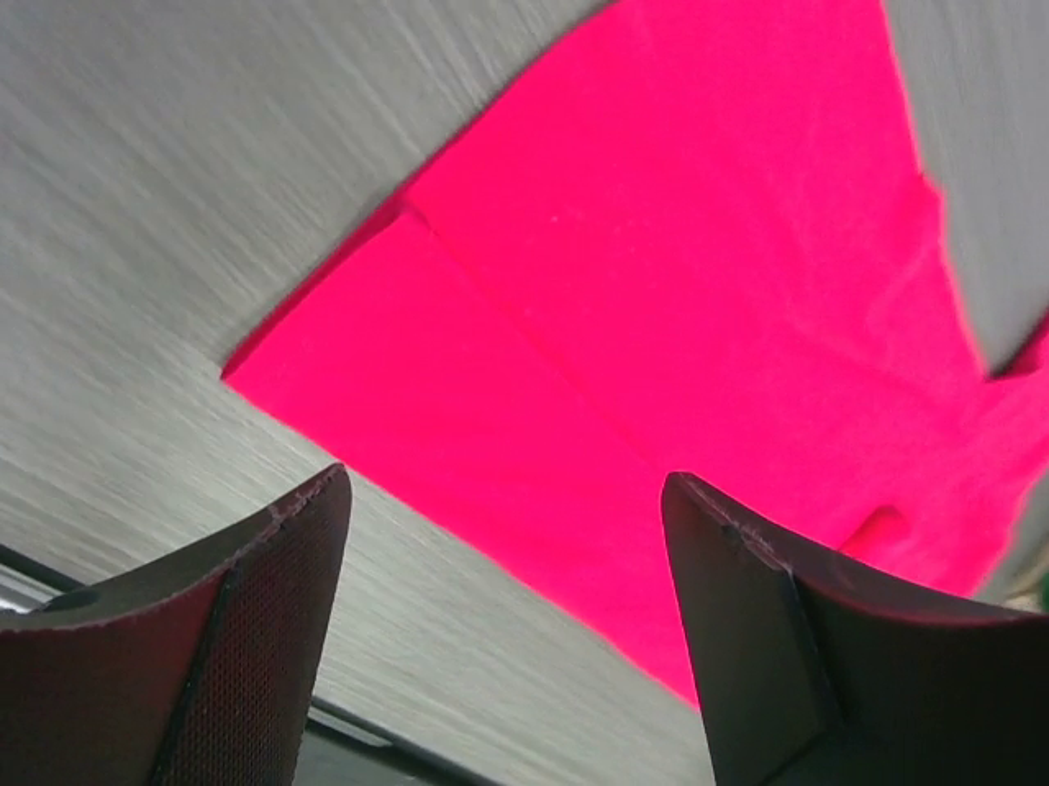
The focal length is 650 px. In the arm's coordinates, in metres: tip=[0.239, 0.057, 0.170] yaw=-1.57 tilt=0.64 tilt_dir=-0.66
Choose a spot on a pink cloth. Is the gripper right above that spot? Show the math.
Pink cloth: at (667, 262)
Spot straight below the gripper: (365, 316)
Offset right in the image ≈ 0.158 m
Offset up in the image ≈ 0.011 m
Image right, in the arm's axes = (cos(yaw), sin(yaw)) = (cos(-1.57), sin(-1.57)) = (0.001, -1.000)
Image up, in the arm's axes = (-sin(yaw), cos(yaw)) = (1.000, 0.001)
Move = offset right · image right + offset up · image up = 0.158 · (0.001, -1.000) + 0.011 · (1.000, 0.001) = (0.011, -0.158) m
Target = tip + move = (0.239, 0.057) + (0.011, -0.158) = (0.250, -0.101) m
Length of the move = √(0.011² + (-0.158)²) = 0.158 m
Lined up (within 0.02 m)? 0.158 ≥ 0.02, so no
